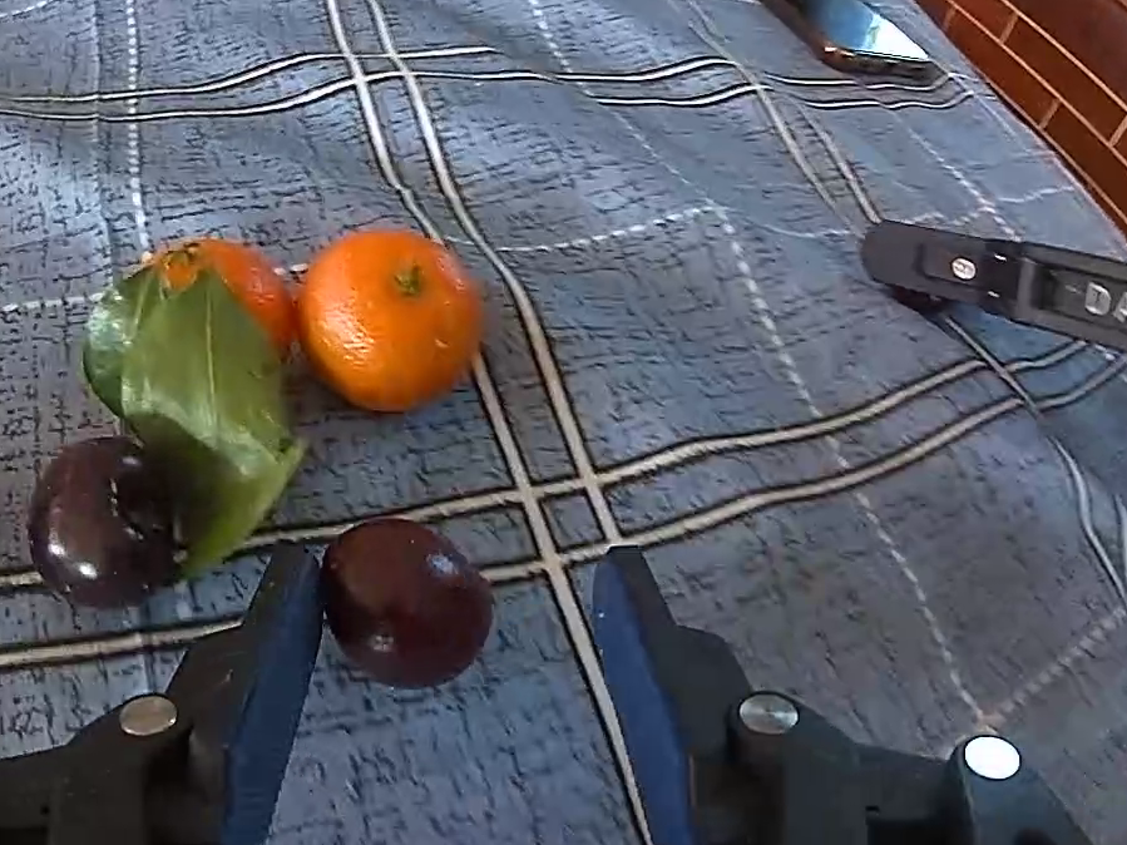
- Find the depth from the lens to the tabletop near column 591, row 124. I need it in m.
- Roughly 0.230m
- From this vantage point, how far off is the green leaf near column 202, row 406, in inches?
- Roughly 5.1in
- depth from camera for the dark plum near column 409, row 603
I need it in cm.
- Roughly 11.2cm
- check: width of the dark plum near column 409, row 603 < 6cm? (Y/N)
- Y
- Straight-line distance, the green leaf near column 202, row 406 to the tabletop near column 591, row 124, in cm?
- Roughly 15.6cm
